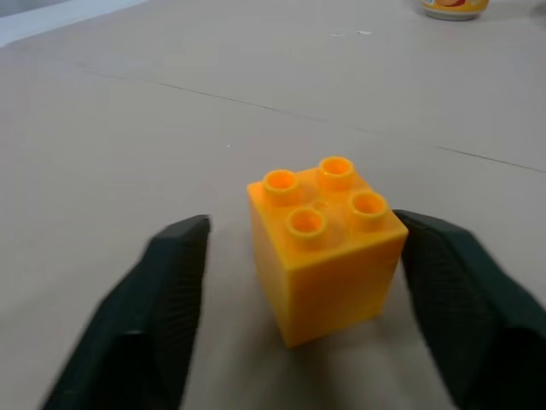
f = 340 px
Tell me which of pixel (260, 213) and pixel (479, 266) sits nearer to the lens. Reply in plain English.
Checking pixel (260, 213) against pixel (479, 266), the one with less depth is pixel (479, 266).

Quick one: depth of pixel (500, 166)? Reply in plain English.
Seen from the camera, pixel (500, 166) lies at a depth of 6 inches.

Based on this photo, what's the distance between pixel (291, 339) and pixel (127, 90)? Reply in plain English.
Between pixel (291, 339) and pixel (127, 90), the distance is 9 inches.

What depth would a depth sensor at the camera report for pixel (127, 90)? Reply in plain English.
The depth at pixel (127, 90) is 9 inches.

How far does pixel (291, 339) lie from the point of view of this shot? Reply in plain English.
Looking through the camera, pixel (291, 339) is about 4 inches away.

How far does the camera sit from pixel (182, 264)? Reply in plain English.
From where the picture was taken, pixel (182, 264) is about 3 inches away.

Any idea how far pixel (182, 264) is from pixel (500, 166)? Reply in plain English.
The estimated distance from pixel (500, 166) to pixel (182, 264) is 6 inches.

